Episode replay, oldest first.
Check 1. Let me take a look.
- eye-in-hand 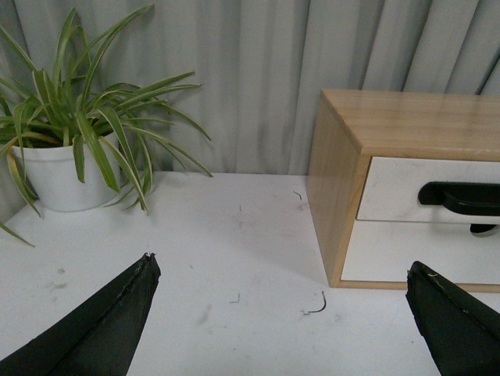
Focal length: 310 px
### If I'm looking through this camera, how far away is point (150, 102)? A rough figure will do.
59 cm.

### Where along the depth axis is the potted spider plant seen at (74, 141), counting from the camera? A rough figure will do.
44 cm.

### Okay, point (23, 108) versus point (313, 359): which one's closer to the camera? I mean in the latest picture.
Point (313, 359).

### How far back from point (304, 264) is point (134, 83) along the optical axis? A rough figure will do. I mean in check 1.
14 cm.

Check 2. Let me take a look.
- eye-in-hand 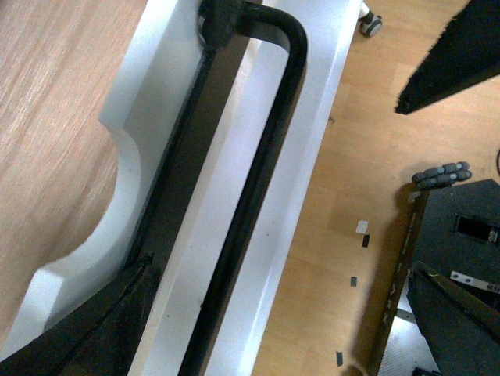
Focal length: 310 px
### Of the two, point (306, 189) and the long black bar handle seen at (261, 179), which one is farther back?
Point (306, 189).

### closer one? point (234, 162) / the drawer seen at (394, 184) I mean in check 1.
The drawer seen at (394, 184).

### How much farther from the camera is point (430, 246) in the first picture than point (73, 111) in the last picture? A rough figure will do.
22 cm.

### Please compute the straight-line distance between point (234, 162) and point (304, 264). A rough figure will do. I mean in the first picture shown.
32 cm.

